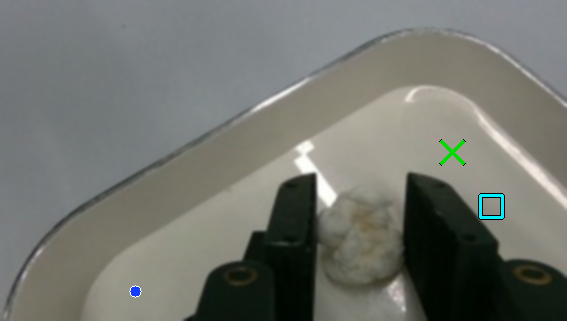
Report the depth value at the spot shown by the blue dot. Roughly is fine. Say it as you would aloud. twelve centimetres
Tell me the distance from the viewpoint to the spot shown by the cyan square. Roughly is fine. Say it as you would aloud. eleven centimetres
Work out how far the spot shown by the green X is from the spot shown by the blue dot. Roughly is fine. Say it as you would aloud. ten centimetres
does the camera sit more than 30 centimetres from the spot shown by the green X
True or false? false
